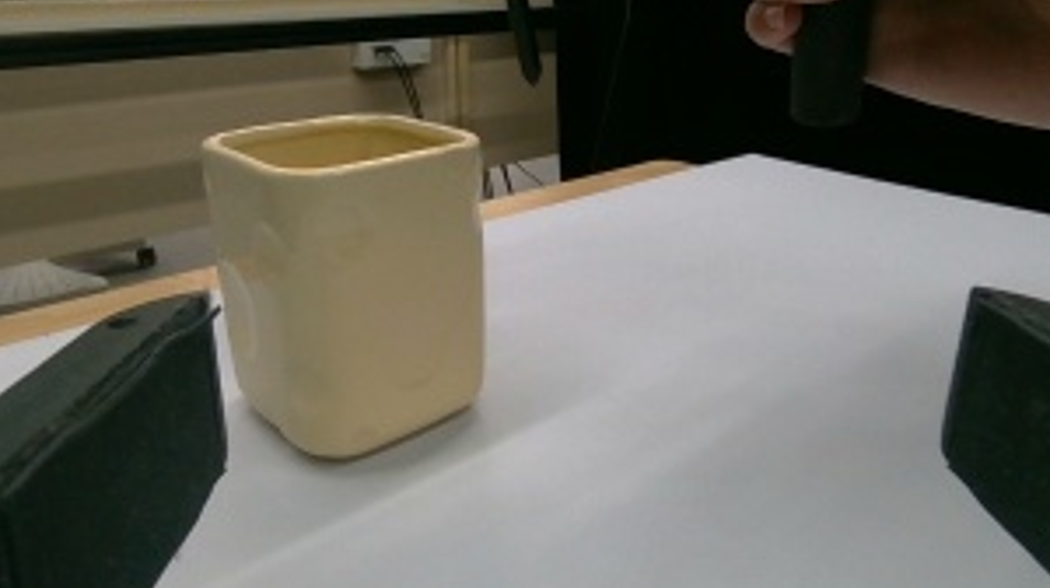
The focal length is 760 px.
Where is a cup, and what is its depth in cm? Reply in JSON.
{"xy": [344, 194], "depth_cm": 23.4}
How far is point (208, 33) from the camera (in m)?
1.070
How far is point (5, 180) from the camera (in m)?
1.240
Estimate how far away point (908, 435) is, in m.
0.289
